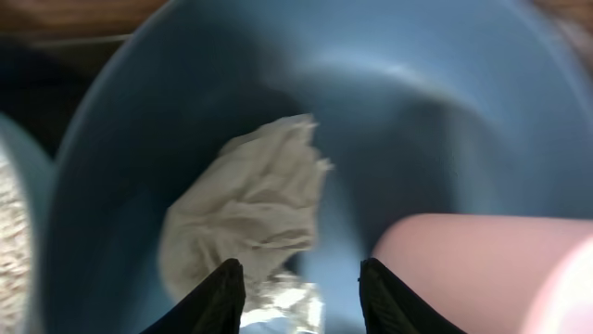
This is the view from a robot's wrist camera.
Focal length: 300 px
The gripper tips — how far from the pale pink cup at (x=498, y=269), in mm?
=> roughly 56 mm
